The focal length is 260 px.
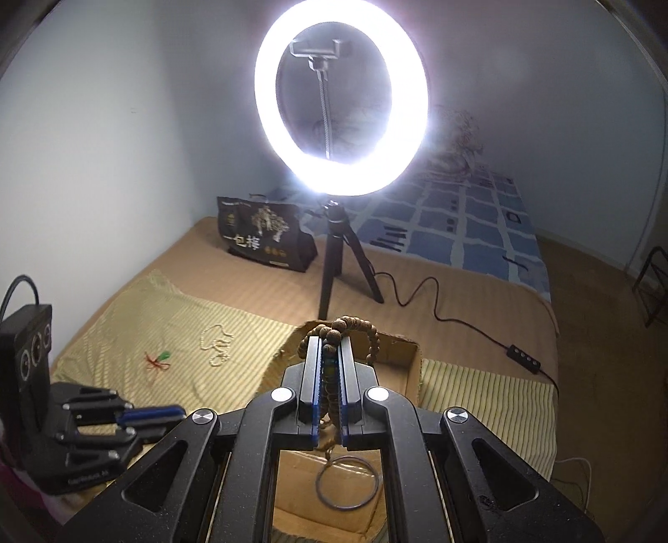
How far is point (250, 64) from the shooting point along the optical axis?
655 mm

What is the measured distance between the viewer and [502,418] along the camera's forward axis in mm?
251

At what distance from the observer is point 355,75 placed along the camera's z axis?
1023mm

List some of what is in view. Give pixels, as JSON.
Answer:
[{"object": "thin metal ring", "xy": [347, 483]}]

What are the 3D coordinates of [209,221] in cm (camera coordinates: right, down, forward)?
(-37.3, -17.7, 73.4)

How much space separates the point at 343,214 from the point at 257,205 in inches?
8.53

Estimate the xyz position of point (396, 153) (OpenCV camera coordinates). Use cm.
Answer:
(6.5, -12.0, 22.2)

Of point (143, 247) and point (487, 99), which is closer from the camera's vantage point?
point (143, 247)

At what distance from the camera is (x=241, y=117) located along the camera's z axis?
736 mm

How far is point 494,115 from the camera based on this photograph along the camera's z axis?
0.952m

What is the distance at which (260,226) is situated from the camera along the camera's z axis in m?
0.516

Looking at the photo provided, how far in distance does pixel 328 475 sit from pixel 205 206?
80.3 cm

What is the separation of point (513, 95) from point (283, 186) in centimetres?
130.7

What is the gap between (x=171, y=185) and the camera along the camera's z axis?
61.3 cm

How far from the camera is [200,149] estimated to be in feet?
2.145

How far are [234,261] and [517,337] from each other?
0.621 metres

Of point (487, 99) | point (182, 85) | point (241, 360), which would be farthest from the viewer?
point (487, 99)

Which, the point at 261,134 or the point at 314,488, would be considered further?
the point at 261,134
